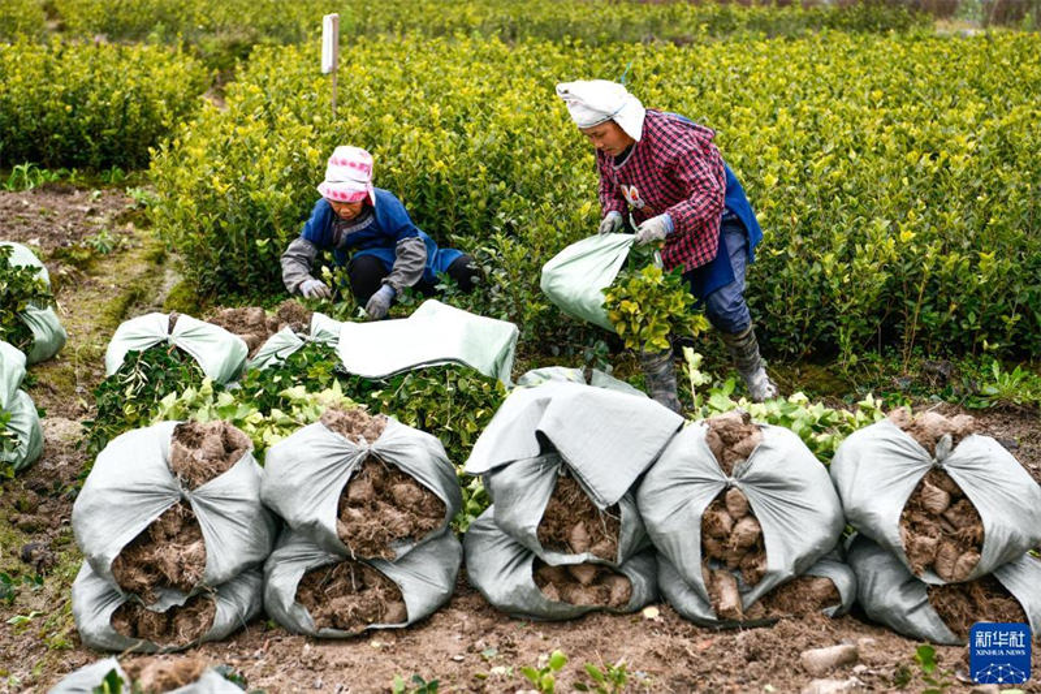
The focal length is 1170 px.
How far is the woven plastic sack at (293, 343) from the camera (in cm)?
451.2
